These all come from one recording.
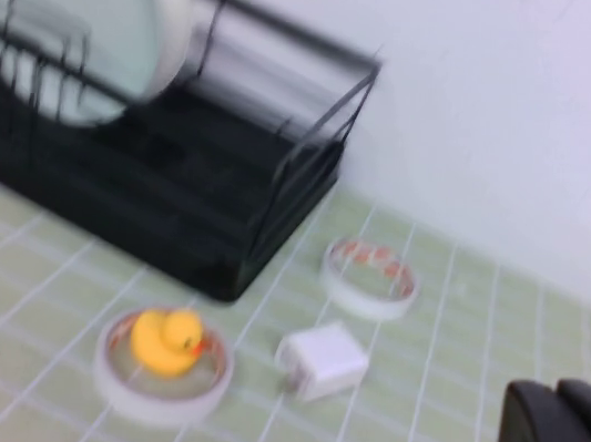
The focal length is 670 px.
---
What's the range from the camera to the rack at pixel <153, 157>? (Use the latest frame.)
Looks like 58 cm.
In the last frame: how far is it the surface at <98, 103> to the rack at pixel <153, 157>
It comes to 7 cm.
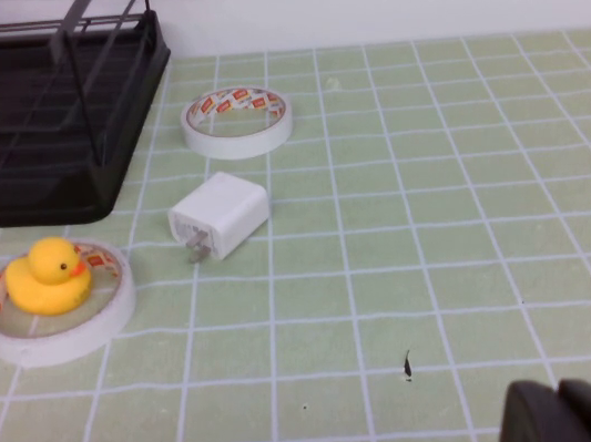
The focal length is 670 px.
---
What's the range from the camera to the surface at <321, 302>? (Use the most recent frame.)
Close to 38 cm.
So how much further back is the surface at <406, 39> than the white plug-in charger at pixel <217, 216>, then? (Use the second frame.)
The surface at <406, 39> sits 24 cm further back.
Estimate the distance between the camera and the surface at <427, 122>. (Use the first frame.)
65 cm from the camera.
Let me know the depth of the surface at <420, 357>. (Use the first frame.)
Depth: 52 cm.
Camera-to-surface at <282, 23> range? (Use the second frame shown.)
Around 63 cm.
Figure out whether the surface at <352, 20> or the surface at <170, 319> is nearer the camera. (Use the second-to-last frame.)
Pretty sure it's the surface at <170, 319>.
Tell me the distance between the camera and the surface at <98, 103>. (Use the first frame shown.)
58 cm from the camera.
